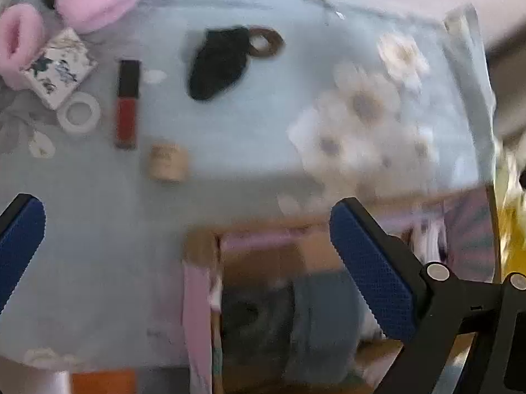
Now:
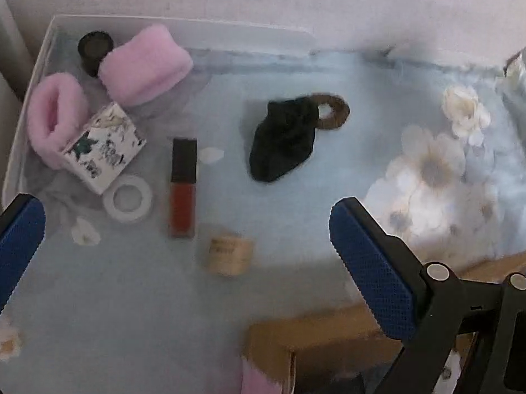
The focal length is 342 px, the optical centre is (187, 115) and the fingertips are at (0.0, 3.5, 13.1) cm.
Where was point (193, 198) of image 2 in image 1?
[136, 112]
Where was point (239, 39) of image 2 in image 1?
out of view
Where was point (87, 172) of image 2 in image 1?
[44, 88]
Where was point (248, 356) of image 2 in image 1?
[188, 261]
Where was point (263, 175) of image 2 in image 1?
[200, 95]
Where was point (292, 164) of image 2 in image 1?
[227, 87]
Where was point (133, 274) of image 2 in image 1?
[84, 181]
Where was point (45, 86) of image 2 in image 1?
[7, 15]
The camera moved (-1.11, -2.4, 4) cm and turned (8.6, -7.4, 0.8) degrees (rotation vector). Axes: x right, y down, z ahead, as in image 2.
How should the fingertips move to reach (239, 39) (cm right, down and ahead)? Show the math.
In image 1: out of view, so can't triangulate
Estimated depth ≈ 35.2 cm
Right of the camera ≈ 5.5 cm
Down from the camera ≈ -8.0 cm
From the fingertips = (right, down, depth) - fingertips = (5.5, -8.0, 35.2) - (0.0, 3.5, 13.1) = (5.5, -11.5, 22.1) cm
Between the fingers? no
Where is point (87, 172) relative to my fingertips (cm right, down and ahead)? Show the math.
In image 1: (44, 88)
Lens distortion: too large to triangulate
Estimated depth ≈ 26.9 cm
Right of the camera ≈ -8.1 cm
Down from the camera ≈ 4.7 cm
From the fingertips = (right, down, depth) - fingertips = (-8.1, 4.7, 26.9) - (0.0, 3.5, 13.1) = (-8.1, 1.2, 13.8) cm
Between the fingers? no
